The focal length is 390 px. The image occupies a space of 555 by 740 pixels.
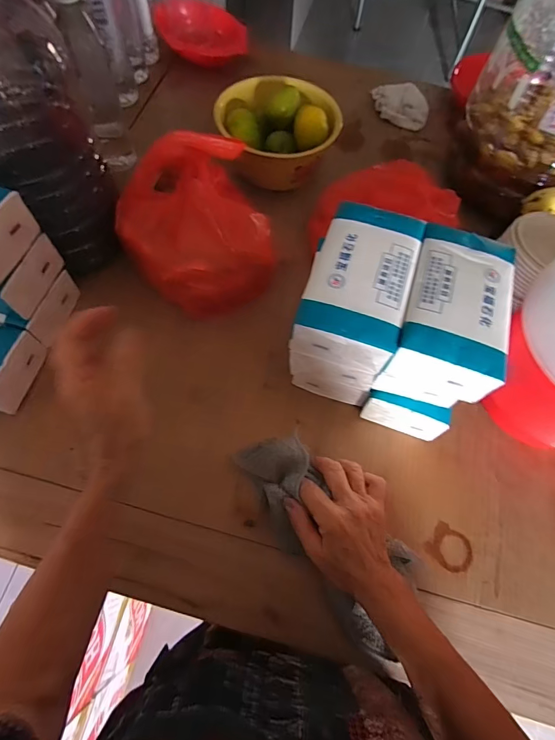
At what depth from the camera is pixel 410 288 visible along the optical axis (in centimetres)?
35.5

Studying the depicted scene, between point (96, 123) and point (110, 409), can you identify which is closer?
point (110, 409)

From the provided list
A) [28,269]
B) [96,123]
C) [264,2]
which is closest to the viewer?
[28,269]

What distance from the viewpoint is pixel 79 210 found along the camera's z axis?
1.587 ft

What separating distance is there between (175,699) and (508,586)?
1.116 feet

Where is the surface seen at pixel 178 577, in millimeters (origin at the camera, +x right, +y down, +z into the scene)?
(-98, 206, 390)

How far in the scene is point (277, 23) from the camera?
1965mm

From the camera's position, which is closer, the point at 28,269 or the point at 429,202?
the point at 28,269

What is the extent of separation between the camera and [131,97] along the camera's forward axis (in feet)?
2.282

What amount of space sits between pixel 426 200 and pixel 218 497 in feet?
1.468

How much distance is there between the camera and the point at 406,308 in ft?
1.134

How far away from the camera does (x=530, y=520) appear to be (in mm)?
439

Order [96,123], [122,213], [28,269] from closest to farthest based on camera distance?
1. [28,269]
2. [122,213]
3. [96,123]

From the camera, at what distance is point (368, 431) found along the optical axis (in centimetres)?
47.4

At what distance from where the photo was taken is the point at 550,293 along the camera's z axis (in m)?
0.354

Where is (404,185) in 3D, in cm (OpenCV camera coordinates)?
(16.8, -24.3, 51.9)

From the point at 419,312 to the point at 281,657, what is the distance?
1.060ft

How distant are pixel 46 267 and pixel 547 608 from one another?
2.127 ft

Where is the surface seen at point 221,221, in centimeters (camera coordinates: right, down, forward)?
(-6.9, -18.3, 48.3)

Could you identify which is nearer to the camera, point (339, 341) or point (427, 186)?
point (339, 341)

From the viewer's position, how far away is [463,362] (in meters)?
0.324

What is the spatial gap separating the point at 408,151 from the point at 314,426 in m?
0.539

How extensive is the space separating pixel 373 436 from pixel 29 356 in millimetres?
412
